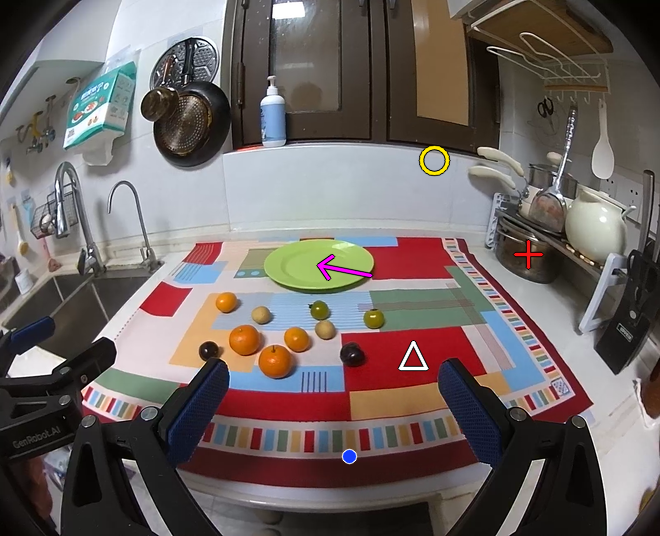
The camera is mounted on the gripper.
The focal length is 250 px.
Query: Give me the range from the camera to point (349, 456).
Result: about 197 millimetres
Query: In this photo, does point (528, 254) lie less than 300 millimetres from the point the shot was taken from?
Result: no
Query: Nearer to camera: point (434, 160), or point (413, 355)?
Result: point (413, 355)
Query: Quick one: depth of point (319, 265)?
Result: about 523 millimetres
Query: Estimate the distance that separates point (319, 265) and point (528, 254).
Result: about 486 millimetres
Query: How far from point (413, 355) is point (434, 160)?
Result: about 484 millimetres
